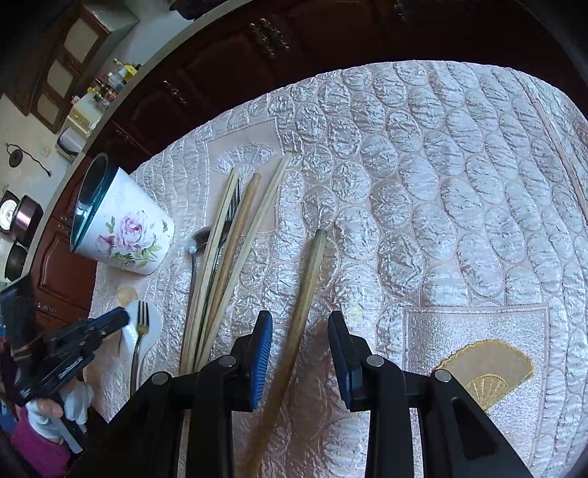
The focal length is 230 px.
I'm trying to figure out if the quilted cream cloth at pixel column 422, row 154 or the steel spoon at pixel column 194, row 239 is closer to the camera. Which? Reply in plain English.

Going with the quilted cream cloth.

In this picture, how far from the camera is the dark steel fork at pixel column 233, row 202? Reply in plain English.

Somewhere near 0.216m.

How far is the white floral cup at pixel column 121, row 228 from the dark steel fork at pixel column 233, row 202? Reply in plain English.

Estimated: 0.130m.

